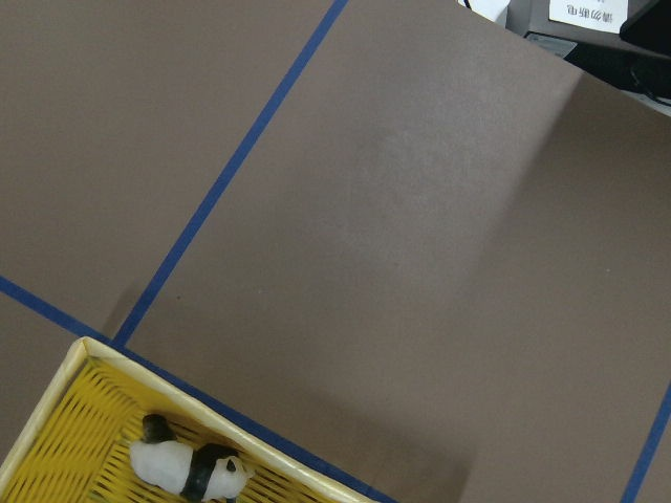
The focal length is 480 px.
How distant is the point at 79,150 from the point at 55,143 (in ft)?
0.067

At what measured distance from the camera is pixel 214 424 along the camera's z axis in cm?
30.2

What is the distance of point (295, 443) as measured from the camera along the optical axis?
36.9 centimetres

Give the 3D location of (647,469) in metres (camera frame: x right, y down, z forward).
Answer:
(0.247, 0.175, 0.382)

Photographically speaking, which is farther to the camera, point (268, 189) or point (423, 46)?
point (423, 46)

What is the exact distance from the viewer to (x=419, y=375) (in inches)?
15.04

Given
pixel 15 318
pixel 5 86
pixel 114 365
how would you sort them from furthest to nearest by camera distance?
pixel 5 86 → pixel 15 318 → pixel 114 365

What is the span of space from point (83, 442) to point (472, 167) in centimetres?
36.2

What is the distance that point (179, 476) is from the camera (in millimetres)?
314

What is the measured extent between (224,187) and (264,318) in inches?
4.40

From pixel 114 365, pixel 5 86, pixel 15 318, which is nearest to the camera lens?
pixel 114 365

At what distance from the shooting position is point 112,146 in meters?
0.395

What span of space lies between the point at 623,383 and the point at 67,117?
50.2 cm

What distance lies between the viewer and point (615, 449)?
15.05 inches

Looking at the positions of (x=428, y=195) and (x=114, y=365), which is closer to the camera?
(x=114, y=365)

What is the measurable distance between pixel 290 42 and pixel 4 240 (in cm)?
28.3

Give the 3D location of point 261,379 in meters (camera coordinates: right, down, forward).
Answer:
(-0.057, 0.101, 0.374)

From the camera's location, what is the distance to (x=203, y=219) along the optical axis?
1.283 feet

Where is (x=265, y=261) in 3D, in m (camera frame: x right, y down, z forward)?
(-0.056, 0.009, 0.388)

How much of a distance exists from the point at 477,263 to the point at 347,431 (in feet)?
0.556

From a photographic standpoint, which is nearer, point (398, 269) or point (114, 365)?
point (114, 365)

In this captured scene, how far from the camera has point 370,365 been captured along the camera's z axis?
1.249ft

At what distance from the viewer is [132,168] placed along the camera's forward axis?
0.394m
